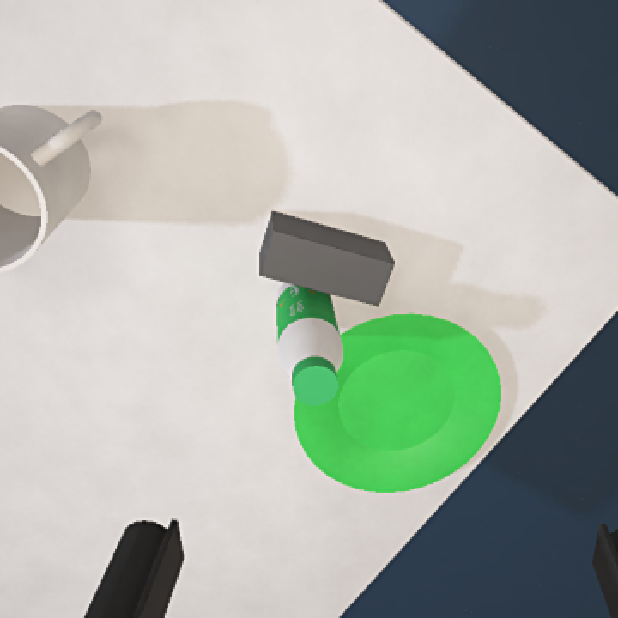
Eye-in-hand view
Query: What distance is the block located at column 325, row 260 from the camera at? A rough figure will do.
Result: Looks like 49 centimetres.
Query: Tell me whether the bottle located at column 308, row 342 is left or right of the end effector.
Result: Easy: left.
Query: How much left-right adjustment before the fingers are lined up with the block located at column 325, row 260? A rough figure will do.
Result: Approximately 4 centimetres to the left.
